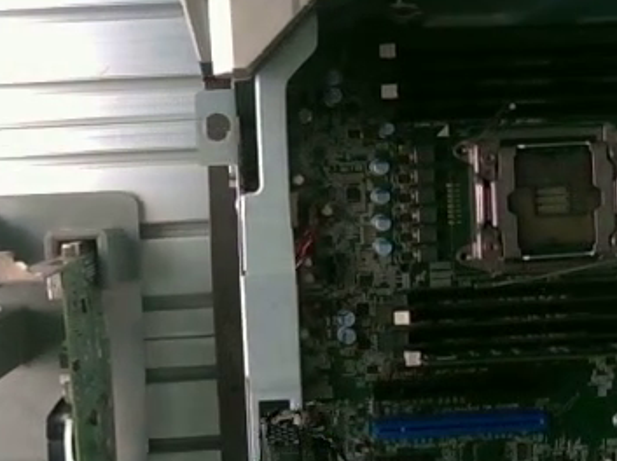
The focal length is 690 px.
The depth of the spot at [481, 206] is 14.3 in.
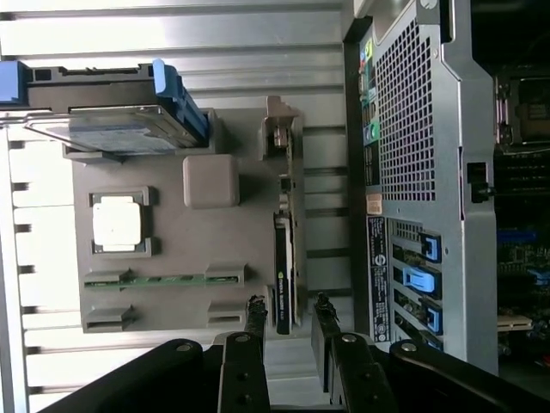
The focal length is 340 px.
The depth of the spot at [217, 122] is 11.8 in.
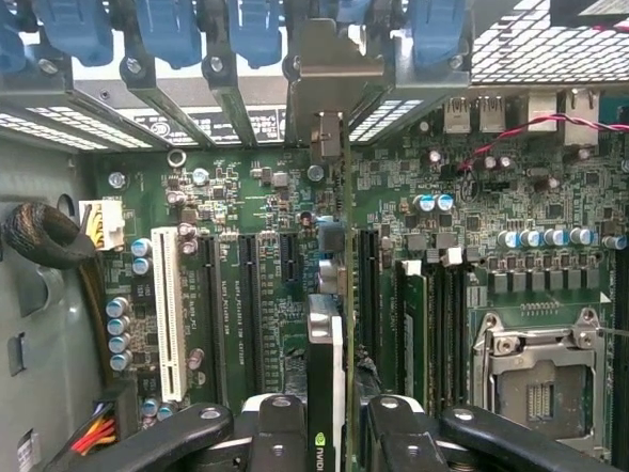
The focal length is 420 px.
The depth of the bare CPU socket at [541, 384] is 9.1 in.
